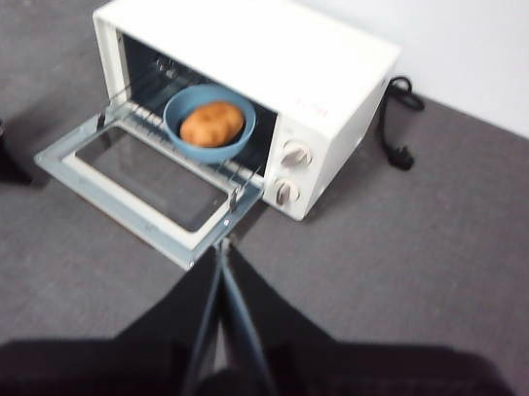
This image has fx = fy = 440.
the orange-brown potato near [211, 124] - width: 83 mm.
dist the orange-brown potato near [211, 124] to the cream-white oven near [246, 85]: 72 mm.
